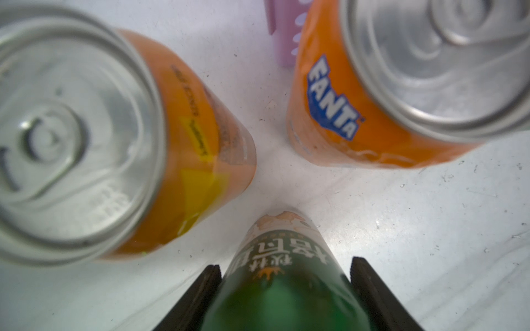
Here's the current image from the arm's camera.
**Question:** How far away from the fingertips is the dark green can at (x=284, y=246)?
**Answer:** 26 millimeters

